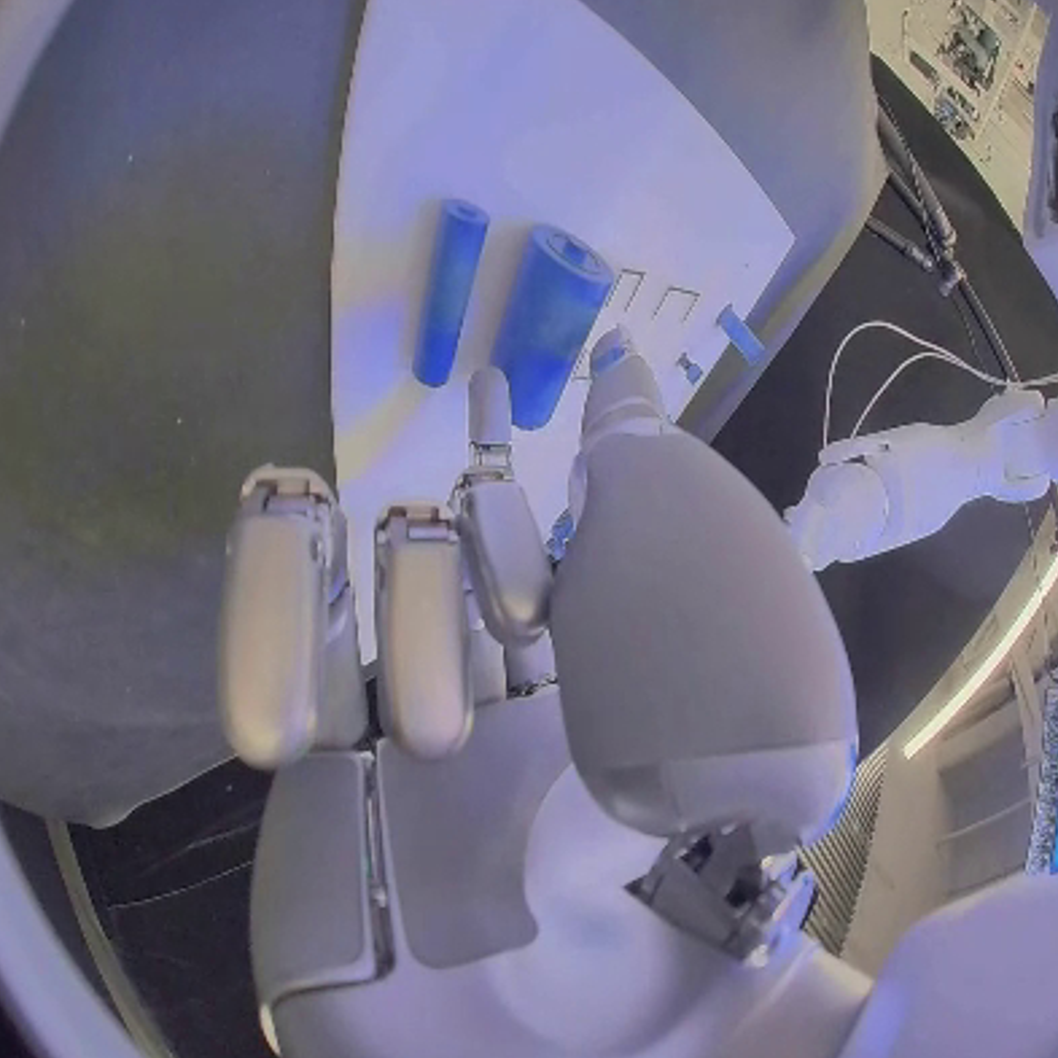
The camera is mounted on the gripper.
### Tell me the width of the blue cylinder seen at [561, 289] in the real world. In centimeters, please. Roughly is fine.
3

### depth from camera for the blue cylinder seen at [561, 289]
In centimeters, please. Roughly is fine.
11

